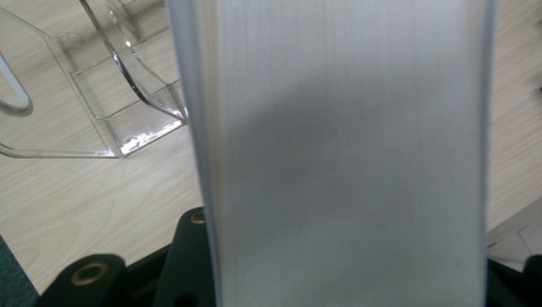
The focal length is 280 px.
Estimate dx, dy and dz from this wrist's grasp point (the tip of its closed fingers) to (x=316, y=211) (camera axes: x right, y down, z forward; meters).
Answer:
(0.000, 0.005, -0.053)

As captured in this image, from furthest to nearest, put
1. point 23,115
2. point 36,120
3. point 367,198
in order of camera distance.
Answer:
point 36,120
point 23,115
point 367,198

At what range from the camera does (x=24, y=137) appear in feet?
0.961

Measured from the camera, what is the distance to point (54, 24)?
296mm

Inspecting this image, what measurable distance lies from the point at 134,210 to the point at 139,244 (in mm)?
38

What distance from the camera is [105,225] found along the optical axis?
0.299 m

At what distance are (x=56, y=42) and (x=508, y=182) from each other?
0.532m

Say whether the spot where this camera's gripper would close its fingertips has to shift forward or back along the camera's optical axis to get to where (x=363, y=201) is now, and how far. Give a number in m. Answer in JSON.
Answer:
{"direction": "back", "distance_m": 0.053}

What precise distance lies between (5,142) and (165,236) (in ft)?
0.635

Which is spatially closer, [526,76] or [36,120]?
[36,120]

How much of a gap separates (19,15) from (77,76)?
86 mm

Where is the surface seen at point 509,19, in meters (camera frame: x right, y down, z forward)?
(0.280, -0.157, 0.325)

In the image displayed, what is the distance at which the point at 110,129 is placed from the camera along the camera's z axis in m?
0.298

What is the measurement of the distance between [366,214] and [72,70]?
13.72 inches

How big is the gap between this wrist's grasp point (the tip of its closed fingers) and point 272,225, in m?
0.054

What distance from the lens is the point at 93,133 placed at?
0.297m

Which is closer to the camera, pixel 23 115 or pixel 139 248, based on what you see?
pixel 23 115

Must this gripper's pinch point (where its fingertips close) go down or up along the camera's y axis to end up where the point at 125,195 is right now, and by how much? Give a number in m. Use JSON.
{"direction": "down", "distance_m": 0.037}

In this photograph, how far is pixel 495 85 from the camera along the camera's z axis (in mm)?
323

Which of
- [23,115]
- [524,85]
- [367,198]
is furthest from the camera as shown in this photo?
[524,85]

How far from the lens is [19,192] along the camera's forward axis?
0.964 ft

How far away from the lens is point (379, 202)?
2.38 inches

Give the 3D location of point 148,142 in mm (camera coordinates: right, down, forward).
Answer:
(-133, -12, 300)

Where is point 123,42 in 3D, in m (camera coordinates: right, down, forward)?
(-0.160, -0.119, 0.297)

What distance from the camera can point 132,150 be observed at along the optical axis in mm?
300

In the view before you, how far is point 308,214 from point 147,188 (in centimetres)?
28.0

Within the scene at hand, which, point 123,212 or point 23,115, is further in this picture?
point 123,212
